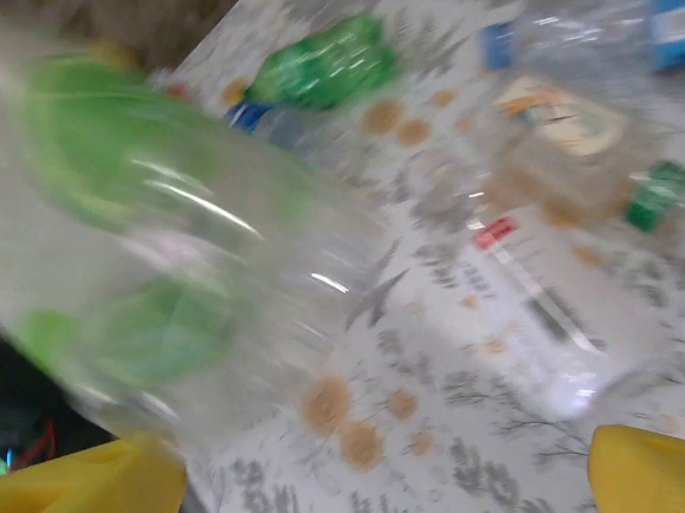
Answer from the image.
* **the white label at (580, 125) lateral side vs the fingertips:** right
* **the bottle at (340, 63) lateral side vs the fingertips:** left
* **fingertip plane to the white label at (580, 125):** 20.0 cm
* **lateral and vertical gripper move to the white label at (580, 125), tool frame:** 11.2 cm to the right, 3.9 cm up
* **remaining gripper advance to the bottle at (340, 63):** 36.7 cm
